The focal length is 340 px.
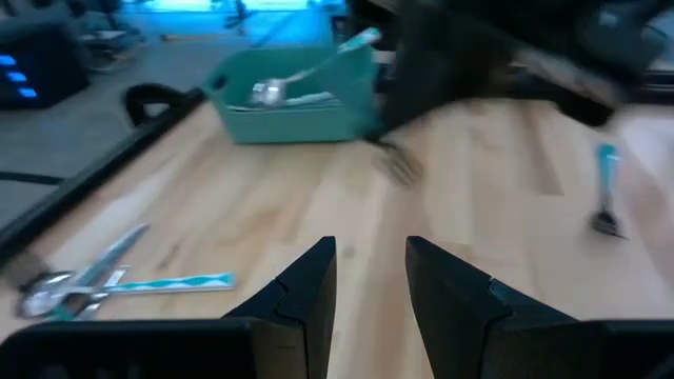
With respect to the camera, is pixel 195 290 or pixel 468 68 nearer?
pixel 468 68

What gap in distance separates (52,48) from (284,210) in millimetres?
3189

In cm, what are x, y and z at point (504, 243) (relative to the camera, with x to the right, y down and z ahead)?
(13.8, 4.3, 28.6)

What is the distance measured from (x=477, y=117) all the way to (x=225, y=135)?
33.3cm

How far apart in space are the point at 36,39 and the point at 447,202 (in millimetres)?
3244

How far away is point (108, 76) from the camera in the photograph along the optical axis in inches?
117.52

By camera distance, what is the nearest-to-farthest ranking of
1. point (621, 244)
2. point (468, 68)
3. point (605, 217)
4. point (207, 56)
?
point (468, 68)
point (621, 244)
point (605, 217)
point (207, 56)

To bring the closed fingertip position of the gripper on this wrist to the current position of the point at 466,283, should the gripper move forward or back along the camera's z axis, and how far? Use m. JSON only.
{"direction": "back", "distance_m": 0.037}

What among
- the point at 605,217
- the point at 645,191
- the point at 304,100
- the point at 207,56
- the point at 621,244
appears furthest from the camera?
the point at 207,56

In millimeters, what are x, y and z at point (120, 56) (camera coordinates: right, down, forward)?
(-2114, -1311, 3247)

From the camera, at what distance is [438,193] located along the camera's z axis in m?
0.339

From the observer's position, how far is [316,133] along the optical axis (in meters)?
0.407

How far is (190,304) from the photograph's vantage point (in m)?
0.259

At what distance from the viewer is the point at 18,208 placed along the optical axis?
5.475ft

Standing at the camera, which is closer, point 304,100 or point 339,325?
point 339,325

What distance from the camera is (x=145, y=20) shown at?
152.75 inches

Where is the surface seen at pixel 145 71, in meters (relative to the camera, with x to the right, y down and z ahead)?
(-1.738, -1.086, 3.021)

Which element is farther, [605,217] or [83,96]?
[83,96]

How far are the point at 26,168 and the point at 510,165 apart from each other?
2.531 meters

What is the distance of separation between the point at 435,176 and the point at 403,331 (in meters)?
0.178

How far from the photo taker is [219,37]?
3.619 metres

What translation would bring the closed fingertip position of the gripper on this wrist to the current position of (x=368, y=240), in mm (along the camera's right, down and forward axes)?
(14, 23, 188)

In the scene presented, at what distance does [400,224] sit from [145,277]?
8.75 inches

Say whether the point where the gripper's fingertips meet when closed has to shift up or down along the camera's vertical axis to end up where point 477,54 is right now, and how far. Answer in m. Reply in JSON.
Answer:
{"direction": "up", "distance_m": 0.088}

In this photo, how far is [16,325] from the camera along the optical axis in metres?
0.255

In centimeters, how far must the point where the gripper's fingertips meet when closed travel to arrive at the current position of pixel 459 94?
11.5

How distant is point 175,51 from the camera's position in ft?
11.074
